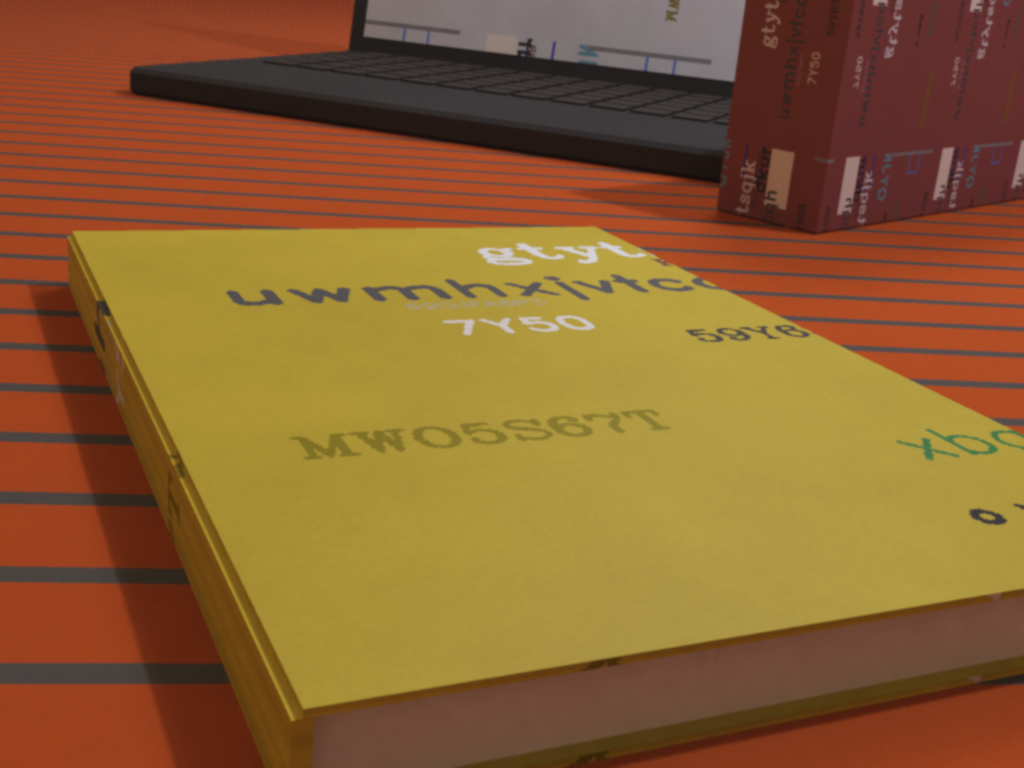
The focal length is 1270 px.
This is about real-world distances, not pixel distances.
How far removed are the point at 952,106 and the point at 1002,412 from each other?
0.221 m

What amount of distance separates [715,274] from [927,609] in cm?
19.9

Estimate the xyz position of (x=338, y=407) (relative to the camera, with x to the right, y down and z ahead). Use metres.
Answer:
(-0.025, 0.003, 0.181)

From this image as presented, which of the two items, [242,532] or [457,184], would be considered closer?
[242,532]

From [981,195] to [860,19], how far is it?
123mm

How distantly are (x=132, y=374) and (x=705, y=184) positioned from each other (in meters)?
0.313

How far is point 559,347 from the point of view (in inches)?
8.59

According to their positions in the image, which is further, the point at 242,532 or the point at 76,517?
the point at 76,517

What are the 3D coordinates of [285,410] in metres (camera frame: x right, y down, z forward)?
(-0.032, 0.004, 0.178)

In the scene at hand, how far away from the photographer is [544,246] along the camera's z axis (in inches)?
11.48

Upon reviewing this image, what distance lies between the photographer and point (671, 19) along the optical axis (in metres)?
0.662

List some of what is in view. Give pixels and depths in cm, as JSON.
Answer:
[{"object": "laptop", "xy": [505, 79], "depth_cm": 63.9}]

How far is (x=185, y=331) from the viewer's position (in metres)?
0.209

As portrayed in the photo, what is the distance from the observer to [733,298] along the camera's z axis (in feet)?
0.856

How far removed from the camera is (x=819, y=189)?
38.9 centimetres

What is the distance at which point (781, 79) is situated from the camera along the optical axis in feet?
1.285

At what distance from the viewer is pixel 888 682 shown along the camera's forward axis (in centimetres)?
14.4

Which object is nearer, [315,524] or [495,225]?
[315,524]
